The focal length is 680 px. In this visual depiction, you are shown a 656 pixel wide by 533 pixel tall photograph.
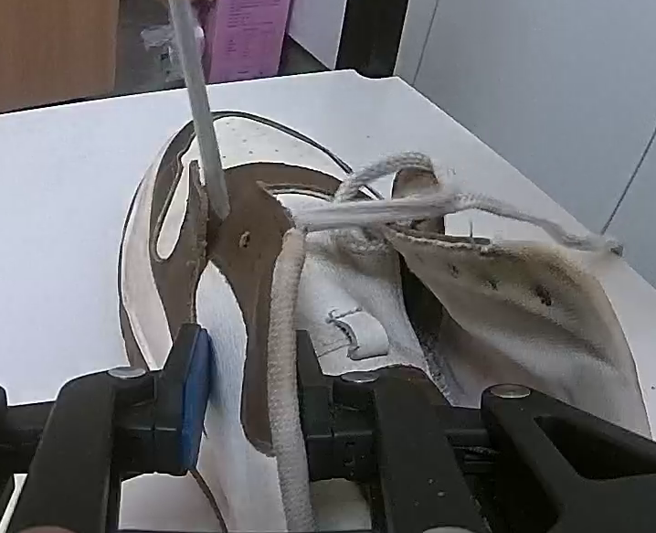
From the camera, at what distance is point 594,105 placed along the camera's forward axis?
68.3 centimetres

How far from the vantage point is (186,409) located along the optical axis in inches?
4.21

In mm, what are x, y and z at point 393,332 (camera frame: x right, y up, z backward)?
(15, -16, -160)

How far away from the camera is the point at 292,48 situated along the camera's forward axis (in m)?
1.14

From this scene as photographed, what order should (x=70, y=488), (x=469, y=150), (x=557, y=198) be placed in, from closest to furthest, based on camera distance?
(x=70, y=488) → (x=469, y=150) → (x=557, y=198)

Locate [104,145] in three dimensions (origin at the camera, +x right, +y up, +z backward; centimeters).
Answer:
(-10.7, 5.7, -31.4)

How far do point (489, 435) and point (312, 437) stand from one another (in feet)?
0.08

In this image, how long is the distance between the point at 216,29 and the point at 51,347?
89.0 centimetres

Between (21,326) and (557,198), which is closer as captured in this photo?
(21,326)

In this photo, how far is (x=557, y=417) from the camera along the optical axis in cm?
9.1

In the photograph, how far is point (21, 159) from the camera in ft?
0.96

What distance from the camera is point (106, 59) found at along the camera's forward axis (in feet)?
3.03

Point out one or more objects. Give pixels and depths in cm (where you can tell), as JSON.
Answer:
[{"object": "thick lace strand", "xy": [286, 347]}, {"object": "pink box", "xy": [257, 2], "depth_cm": 101.8}]

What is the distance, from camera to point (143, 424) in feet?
0.32

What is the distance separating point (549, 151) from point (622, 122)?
0.11 m

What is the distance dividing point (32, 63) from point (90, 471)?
36.27 inches

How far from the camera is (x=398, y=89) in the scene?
41.5 centimetres

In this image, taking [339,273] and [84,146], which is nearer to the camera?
[339,273]
